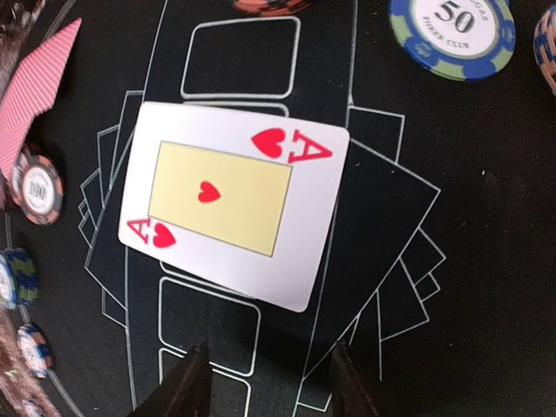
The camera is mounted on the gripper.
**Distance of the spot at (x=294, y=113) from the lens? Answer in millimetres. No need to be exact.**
Maybe 96 mm.

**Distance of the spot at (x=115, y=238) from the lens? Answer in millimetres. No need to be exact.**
Maybe 125 mm.

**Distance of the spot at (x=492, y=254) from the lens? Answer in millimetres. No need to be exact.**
Maybe 77 mm.

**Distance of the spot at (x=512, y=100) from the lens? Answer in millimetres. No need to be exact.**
Maybe 71 mm.

